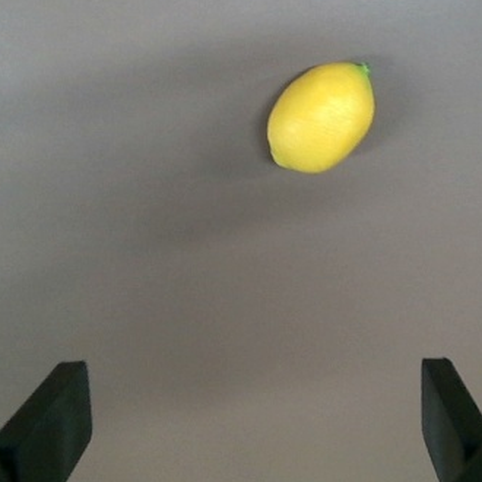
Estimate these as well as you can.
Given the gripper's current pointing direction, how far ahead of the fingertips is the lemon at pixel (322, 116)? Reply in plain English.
Along where the gripper points, the separation between its tips and the lemon at pixel (322, 116) is 21.5 cm.
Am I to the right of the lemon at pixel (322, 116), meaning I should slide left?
nope
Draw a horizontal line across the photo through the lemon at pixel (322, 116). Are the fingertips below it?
Yep.
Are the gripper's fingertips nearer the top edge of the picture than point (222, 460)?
Yep.
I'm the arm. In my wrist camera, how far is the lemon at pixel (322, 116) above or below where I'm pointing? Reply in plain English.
In the gripper frame, the lemon at pixel (322, 116)'s up/down displacement from the approach line is 6.5 cm up.
